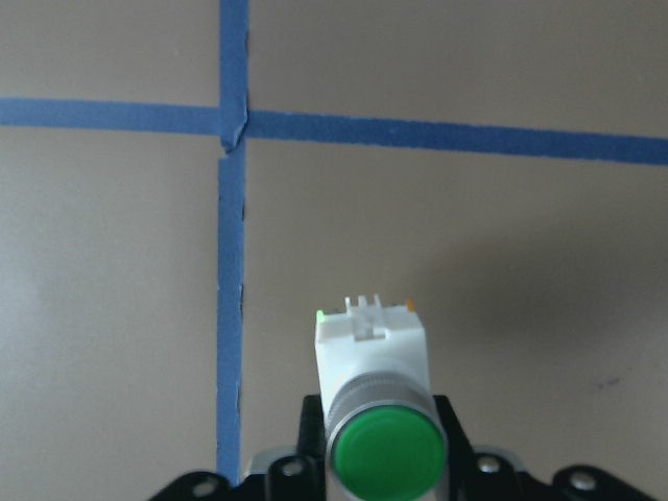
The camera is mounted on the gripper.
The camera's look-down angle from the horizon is 78 degrees.
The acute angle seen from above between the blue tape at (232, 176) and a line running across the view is 87 degrees.
